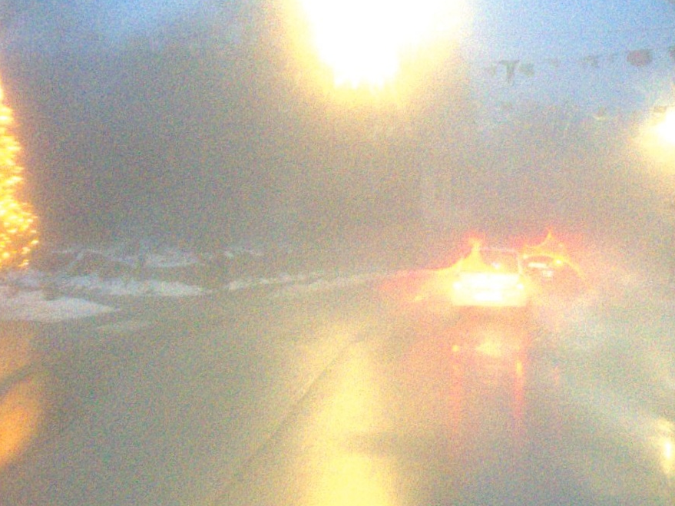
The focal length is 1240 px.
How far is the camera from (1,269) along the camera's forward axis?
22.6 metres

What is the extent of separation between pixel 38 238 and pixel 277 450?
14.8 metres

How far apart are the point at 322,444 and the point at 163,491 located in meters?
2.19

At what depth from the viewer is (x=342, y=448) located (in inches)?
348

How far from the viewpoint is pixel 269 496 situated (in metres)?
7.43

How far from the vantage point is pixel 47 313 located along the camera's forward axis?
74.1 ft

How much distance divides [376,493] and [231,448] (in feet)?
6.37

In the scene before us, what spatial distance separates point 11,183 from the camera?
903 inches

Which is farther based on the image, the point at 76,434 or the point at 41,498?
the point at 76,434

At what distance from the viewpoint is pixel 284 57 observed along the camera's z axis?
25539mm

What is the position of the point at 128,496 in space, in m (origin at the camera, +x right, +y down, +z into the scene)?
(-1.18, 1.32, 7.22)

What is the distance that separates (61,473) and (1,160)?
1559 cm

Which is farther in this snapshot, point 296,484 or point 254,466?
point 254,466

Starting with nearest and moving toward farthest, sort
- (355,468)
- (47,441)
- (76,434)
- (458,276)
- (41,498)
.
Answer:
(41,498) < (355,468) < (47,441) < (76,434) < (458,276)

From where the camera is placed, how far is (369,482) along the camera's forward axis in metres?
7.89

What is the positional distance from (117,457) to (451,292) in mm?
16236

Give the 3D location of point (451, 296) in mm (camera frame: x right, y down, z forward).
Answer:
(2249, 822, 24286)

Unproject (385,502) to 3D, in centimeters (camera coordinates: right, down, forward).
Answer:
(28, 139, 727)

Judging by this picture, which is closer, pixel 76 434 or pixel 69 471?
pixel 69 471

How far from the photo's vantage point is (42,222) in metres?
23.7

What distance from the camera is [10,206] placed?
2256 centimetres

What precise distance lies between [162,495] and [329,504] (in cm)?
97

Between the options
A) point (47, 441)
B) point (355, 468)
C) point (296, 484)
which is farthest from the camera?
point (47, 441)
